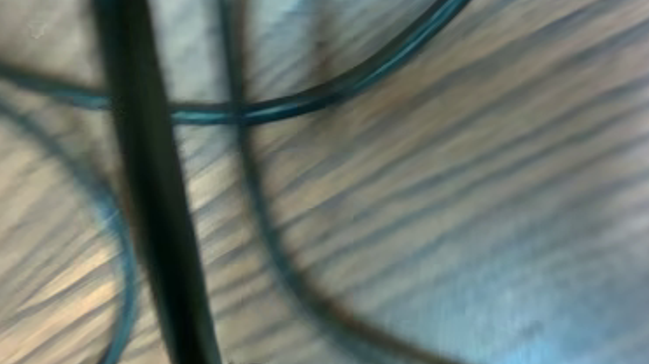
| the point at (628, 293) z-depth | 5.3 inches. |
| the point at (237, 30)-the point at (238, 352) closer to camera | The point at (237, 30). |
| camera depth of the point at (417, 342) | 5.7 inches. |
